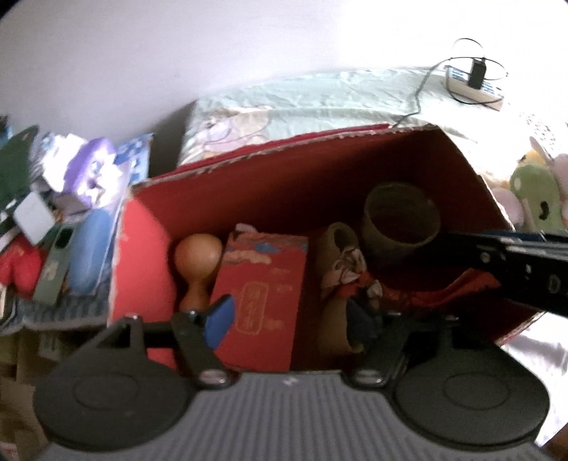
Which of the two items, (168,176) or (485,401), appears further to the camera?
(168,176)

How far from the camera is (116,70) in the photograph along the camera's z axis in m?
0.384

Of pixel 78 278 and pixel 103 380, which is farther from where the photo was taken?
pixel 78 278

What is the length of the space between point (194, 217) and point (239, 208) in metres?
0.045

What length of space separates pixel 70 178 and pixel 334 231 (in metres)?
0.472

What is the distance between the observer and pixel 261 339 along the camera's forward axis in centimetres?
20.3

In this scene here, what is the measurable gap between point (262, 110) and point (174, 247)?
1.025 ft

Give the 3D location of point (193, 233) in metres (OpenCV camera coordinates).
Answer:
(-0.101, -0.006, 0.264)

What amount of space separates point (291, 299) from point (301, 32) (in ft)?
1.740

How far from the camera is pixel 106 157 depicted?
0.415 metres

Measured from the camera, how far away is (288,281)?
0.229 metres

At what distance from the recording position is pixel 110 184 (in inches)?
15.67

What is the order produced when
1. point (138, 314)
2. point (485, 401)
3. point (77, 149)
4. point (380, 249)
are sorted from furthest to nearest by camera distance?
point (77, 149) > point (380, 249) > point (138, 314) > point (485, 401)

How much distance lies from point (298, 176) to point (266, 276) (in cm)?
9.4

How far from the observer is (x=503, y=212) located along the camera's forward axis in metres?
0.149

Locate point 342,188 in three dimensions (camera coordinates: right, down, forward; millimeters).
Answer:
(51, -51, 252)

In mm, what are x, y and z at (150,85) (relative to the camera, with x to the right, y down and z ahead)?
(-308, -339, 447)

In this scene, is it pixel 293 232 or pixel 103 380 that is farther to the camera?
pixel 293 232

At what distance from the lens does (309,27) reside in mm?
421

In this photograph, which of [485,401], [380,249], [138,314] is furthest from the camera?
[380,249]

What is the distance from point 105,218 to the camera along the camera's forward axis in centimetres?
35.6

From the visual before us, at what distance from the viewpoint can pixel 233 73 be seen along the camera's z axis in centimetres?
48.4

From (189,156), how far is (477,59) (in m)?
0.636
